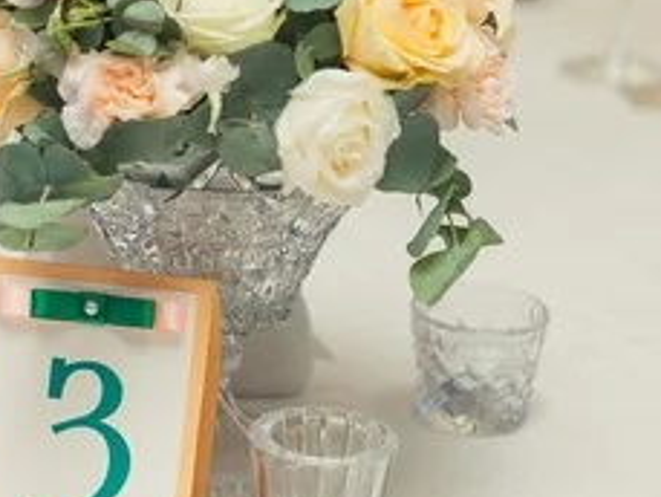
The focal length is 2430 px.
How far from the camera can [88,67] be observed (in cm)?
101

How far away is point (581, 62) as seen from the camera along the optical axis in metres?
1.87

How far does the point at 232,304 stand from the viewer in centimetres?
113

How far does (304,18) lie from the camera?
104 centimetres

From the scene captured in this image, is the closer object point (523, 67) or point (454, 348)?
point (454, 348)

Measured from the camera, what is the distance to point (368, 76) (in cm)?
101

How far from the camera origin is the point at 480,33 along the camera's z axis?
3.48 ft

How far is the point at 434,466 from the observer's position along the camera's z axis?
46.5 inches

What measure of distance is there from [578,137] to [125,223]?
661 millimetres

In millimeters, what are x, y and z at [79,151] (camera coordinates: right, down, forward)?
(-107, -41, 1033)

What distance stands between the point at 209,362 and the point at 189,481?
0.18ft

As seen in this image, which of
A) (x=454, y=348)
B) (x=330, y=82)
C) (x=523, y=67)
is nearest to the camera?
(x=330, y=82)

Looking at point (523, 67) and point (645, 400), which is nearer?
point (645, 400)

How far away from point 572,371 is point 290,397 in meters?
0.17

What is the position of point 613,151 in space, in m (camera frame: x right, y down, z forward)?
(0.19, -0.07, 1.68)

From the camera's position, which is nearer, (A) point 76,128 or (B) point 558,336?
(A) point 76,128

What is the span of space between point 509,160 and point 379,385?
41 centimetres

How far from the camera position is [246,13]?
39.2 inches

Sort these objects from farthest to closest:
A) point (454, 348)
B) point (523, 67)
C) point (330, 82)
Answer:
point (523, 67) > point (454, 348) > point (330, 82)

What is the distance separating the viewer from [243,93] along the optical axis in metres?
1.03

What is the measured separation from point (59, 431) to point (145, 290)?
74 millimetres

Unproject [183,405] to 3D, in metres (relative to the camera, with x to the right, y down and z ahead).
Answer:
(-0.06, 0.07, 1.07)

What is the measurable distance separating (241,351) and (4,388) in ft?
0.49
